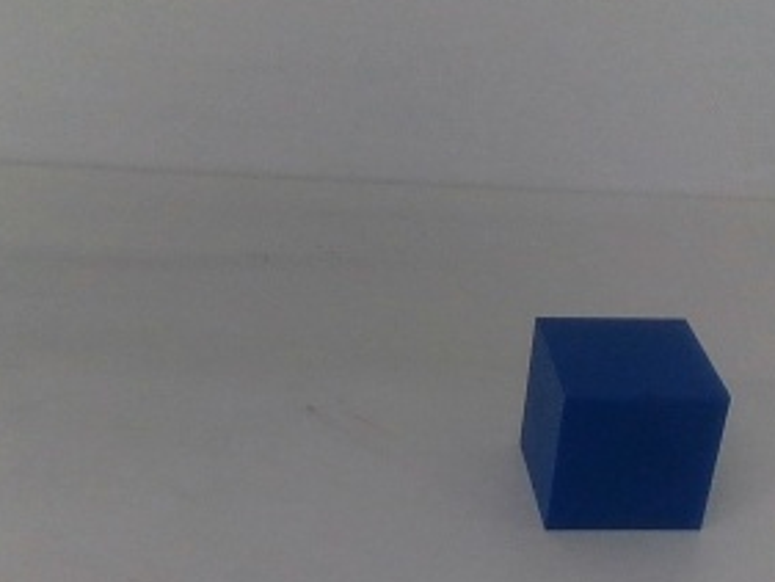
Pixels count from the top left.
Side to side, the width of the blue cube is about 6.5 cm.
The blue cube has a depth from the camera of 38.2 cm.
